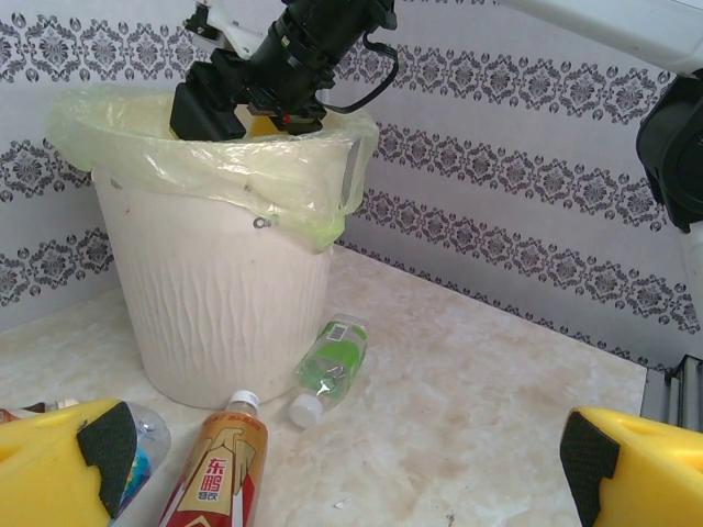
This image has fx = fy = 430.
* **true width of the green bottle at (331, 365):** 62 millimetres
* **depth at the green bottle at (331, 365):** 477 millimetres
* **the green bottle at (331, 365) to the gold-and-red bottle at (215, 493) dist:** 185 millimetres
* **the gold-and-red bottle at (215, 493) camera depth:** 323 millimetres
